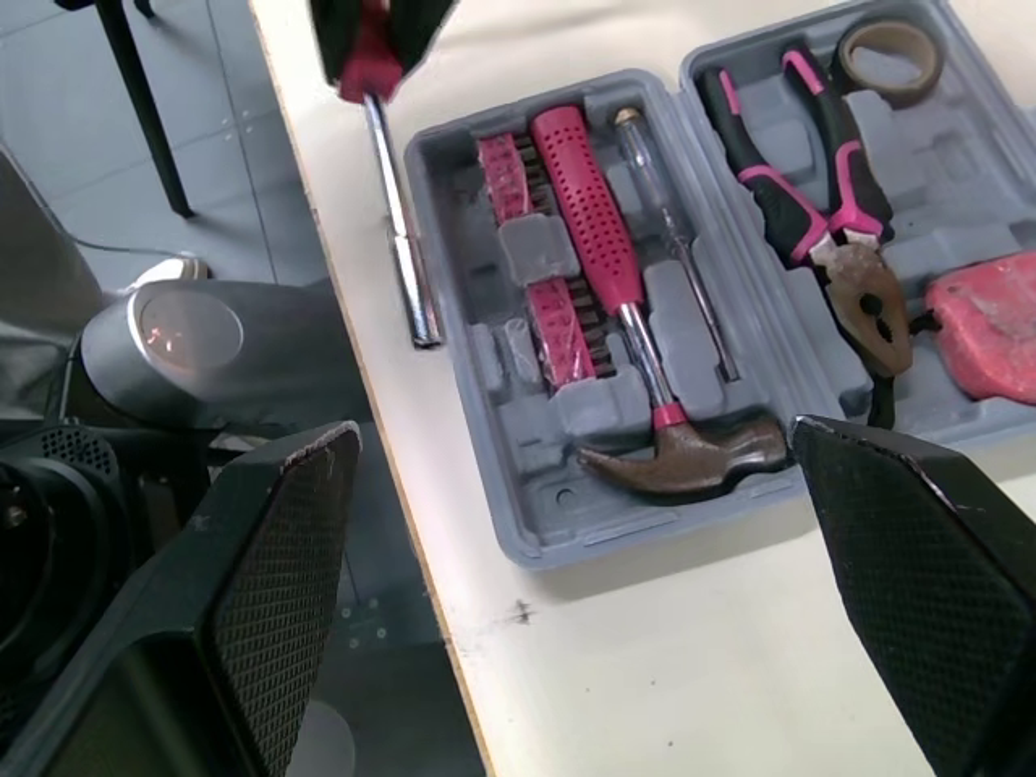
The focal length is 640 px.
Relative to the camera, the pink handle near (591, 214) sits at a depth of 26.7 centimetres.
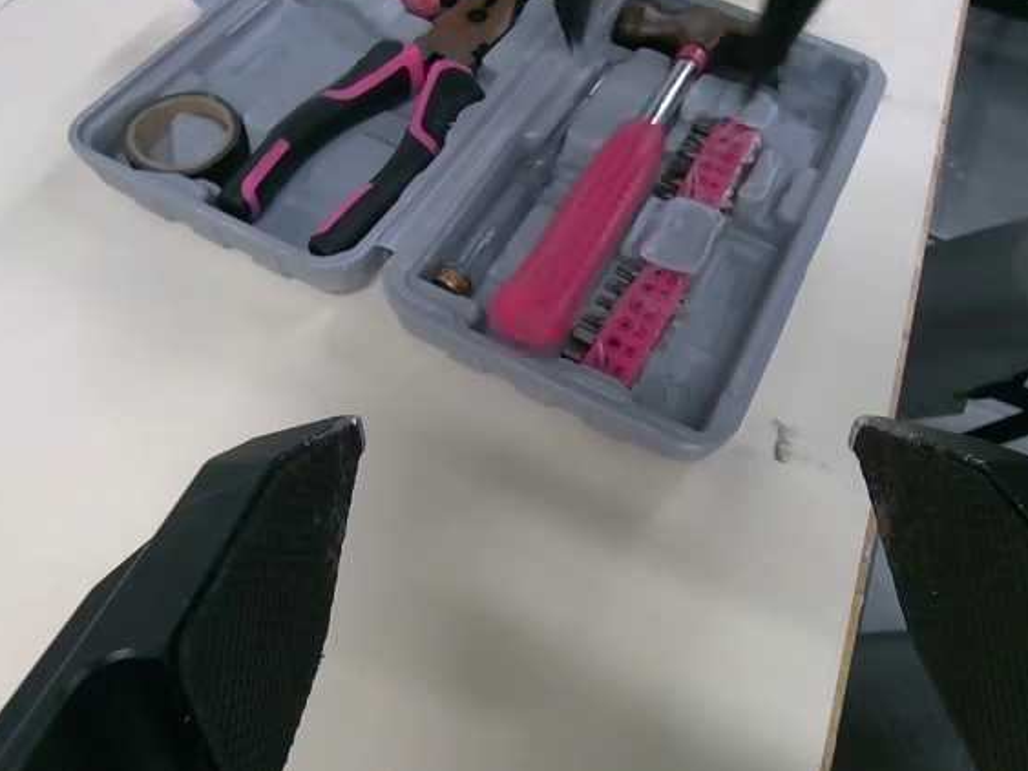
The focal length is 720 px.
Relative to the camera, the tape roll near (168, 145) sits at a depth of 25.6 centimetres.
